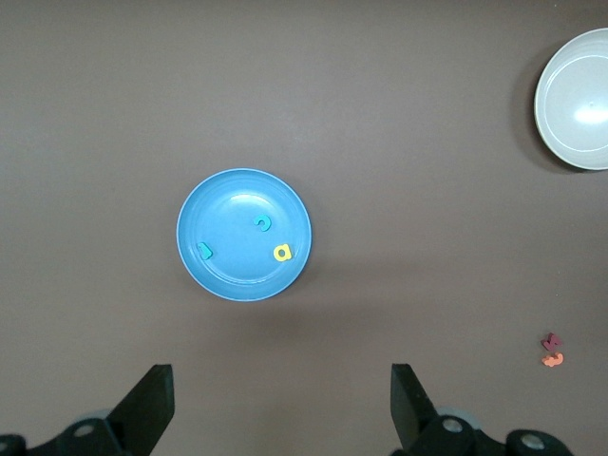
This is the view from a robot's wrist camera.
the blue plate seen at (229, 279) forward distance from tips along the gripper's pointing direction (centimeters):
40.0
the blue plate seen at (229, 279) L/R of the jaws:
left
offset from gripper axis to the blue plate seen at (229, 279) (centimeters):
left: 11.0, then down: 4.6
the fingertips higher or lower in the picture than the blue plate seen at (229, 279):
lower
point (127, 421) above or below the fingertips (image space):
below
